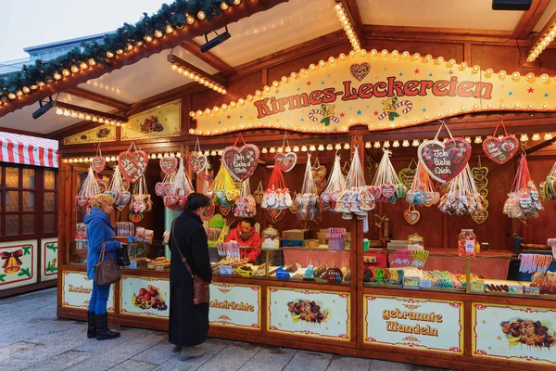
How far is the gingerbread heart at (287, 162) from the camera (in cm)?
507.0
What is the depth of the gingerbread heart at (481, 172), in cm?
721.1
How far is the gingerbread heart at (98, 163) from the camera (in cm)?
608.2
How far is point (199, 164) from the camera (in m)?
5.469
